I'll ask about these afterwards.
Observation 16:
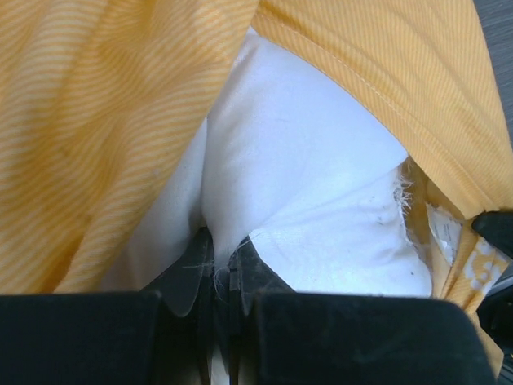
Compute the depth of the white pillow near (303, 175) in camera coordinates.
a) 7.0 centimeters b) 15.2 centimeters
b

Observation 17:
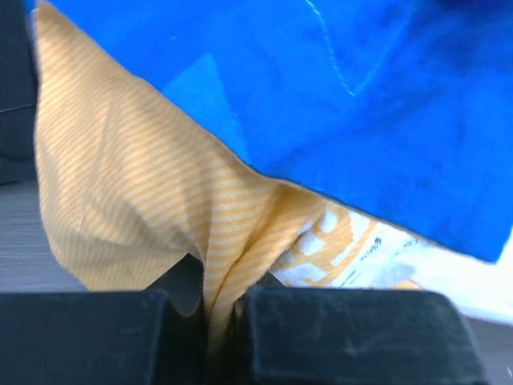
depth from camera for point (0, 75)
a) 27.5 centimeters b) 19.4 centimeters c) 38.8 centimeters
c

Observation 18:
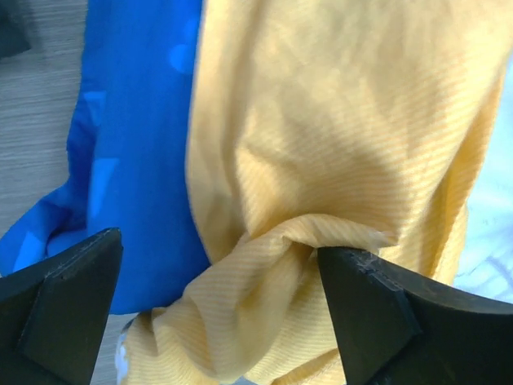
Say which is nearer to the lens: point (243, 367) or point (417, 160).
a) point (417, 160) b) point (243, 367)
a

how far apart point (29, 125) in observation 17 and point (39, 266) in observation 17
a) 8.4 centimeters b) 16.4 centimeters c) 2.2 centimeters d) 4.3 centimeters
b

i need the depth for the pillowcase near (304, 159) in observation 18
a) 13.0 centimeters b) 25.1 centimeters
a

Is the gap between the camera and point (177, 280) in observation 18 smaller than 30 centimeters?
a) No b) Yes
b

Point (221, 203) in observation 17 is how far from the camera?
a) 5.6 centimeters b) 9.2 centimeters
b

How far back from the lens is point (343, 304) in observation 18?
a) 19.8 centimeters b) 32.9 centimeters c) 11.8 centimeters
c

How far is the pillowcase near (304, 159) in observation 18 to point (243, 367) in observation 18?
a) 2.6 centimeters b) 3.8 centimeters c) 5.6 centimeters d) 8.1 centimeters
d

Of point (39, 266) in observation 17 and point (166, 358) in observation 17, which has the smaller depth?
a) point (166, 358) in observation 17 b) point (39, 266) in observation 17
a

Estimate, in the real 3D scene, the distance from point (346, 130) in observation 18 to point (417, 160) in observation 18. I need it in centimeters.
2.4 centimeters

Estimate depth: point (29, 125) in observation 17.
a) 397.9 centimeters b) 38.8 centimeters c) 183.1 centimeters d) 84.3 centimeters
b

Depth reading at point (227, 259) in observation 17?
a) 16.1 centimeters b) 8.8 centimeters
b

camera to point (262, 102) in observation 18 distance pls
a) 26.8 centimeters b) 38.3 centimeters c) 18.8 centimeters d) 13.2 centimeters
d

